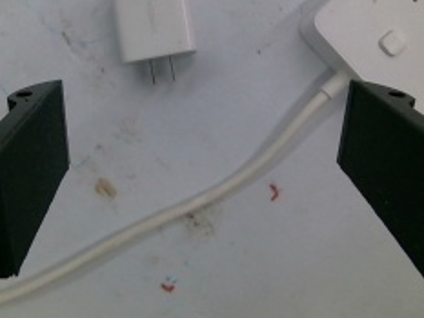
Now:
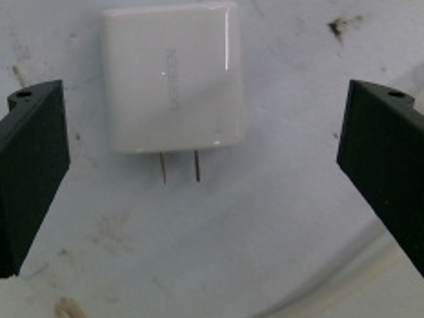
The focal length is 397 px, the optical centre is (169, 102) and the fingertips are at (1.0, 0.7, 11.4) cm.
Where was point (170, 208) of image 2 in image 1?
[162, 108]
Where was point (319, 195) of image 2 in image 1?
[255, 91]
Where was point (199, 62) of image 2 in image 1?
[166, 6]
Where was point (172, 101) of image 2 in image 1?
[153, 29]
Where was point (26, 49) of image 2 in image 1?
[69, 21]
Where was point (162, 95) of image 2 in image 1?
[147, 26]
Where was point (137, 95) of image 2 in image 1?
[133, 28]
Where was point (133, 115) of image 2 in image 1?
[132, 39]
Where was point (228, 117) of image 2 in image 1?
[184, 34]
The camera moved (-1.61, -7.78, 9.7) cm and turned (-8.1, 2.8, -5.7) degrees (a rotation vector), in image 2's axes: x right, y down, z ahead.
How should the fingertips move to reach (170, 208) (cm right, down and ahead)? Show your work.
Same point in image 1: (162, 108)
Lens distortion: small
With the camera's turn undone = (162, 108) rotated by (8.1, -2.8, 5.7) degrees = (145, 50)
Shift in y = 50 − 208 = -158 px
Pixels from centre = 50 − 102 = -52 px
Depth = (focal length × move down − pixels from centre × move ahead) / shift = (397 × (-7.78) − (-52) × 9.7) / (-158) = (-3088.66 − (-504.4)) / (-158) = -2584.26 / (-158) = 16.4 cm
Right of the camera = (x − centre x) × depth / focal length = (170 − 169) × 16.4 / 397 = 0.0 cm
Down from the camera = (y − centre y) × depth / focal length = (208 − 102) × 16.4 / 397 = 4.4 cm
From the fingertips = (right, down, depth) − fingertips = (0.0, 4.4, 16.4) − (1.0, 0.7, 11.4) = (-1.0, 3.7, 5.0) cm
Between the fingers? no
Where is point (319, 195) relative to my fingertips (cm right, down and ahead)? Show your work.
Same point in image 1: (255, 91)
Lens distortion: small
With the camera's turn undone = (255, 91) rotated by (8.1, -2.8, 5.7) degrees = (239, 42)
Shift in y = 42 − 195 = -153 px
Pixels from centre = 42 − 102 = -60 px
Depth = (focal length × move down − pixels from centre × move ahead) / shift = (397 × (-7.78) − (-60) × 9.7) / (-153) = (-3088.66 − (-582)) / (-153) = -2506.66 / (-153) = 16.4 cm
Right of the camera = (x − centre x) × depth / focal length = (319 − 169) × 16.4 / 397 = 6.2 cm
Down from the camera = (y − centre y) × depth / focal length = (195 − 102) × 16.4 / 397 = 3.8 cm
From the fingertips = (right, down, depth) − fingertips = (6.2, 3.8, 16.4) − (1.0, 0.7, 11.4) = (5.2, 3.1, 5.0) cm
Between the fingers? no
